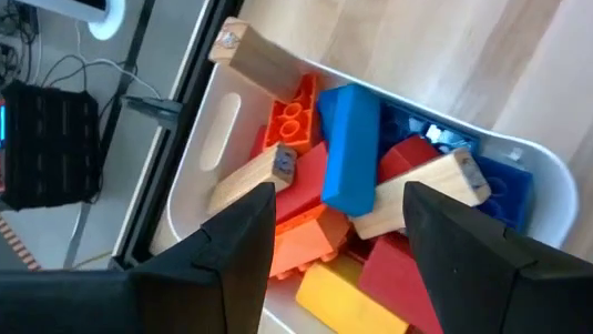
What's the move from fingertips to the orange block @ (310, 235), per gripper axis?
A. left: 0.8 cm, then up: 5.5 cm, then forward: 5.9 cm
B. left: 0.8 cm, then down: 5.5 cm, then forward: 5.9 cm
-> B. left: 0.8 cm, then down: 5.5 cm, then forward: 5.9 cm
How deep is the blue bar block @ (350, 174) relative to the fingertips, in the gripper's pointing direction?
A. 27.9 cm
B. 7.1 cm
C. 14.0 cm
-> B. 7.1 cm
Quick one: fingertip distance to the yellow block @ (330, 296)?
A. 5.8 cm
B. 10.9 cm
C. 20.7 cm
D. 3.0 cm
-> B. 10.9 cm
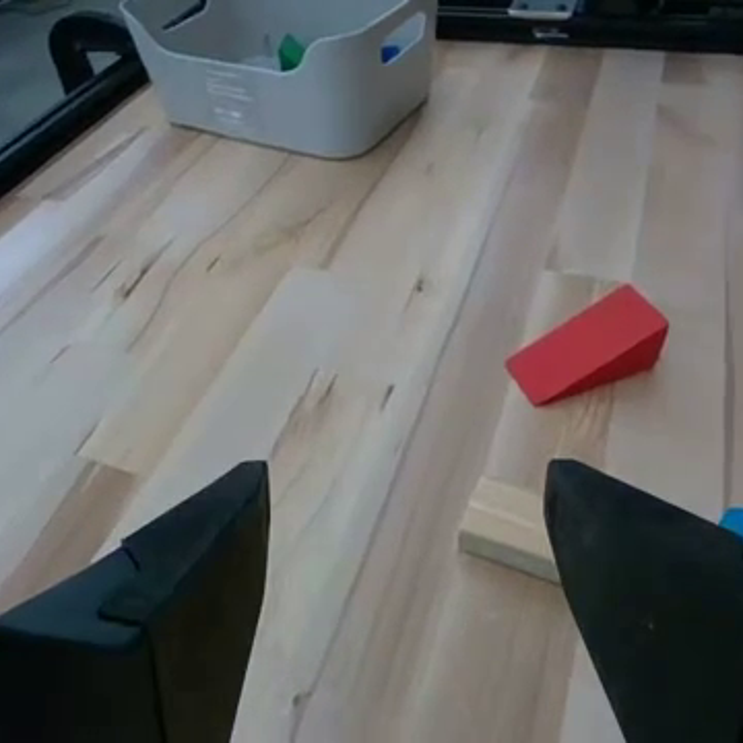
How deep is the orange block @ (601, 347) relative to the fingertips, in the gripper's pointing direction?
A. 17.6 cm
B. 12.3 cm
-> A. 17.6 cm
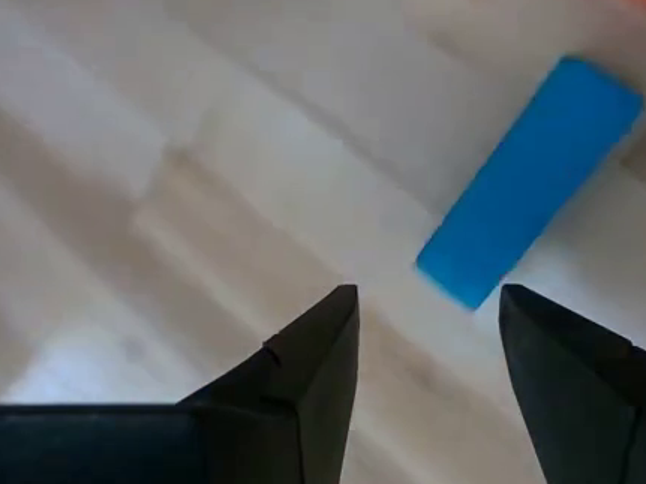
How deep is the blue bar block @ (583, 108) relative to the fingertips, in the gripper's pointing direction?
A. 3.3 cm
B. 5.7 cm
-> A. 3.3 cm
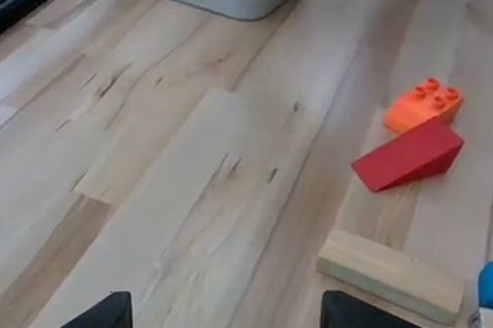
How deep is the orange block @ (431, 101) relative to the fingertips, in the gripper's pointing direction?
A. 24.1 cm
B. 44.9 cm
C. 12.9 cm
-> A. 24.1 cm
